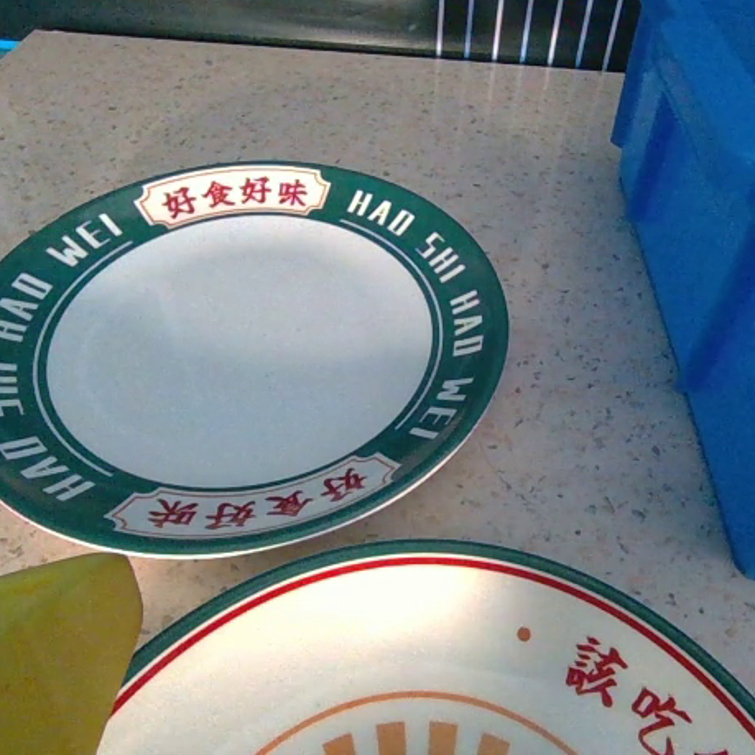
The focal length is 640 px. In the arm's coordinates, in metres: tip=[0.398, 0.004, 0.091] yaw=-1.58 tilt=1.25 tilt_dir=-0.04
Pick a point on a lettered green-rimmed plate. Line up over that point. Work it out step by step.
Lettered green-rimmed plate: pixel (226, 359)
Spot straight below the gripper: (425, 733)
Offset right in the image ~ -0.074 m
Offset up in the image ~ 0.116 m
Image right, in the arm's axes = (cos(yaw), sin(yaw)) = (cos(-1.58), sin(-1.58)) = (-0.009, -1.000)
Image up, in the arm's axes = (-sin(yaw), cos(yaw)) = (1.000, -0.009)
Move = offset right * image right + offset up * image up = -0.074 * (-0.009, -1.000) + 0.116 * (1.000, -0.009) = (0.117, 0.073) m
New position = tip + move = (0.398, 0.004) + (0.117, 0.073) = (0.515, 0.077) m
Length of the move = sqrt(0.117**2 + 0.073**2) = 0.138 m
Lined up before moving (within 0.02 m)? 0.138 >= 0.02, so no
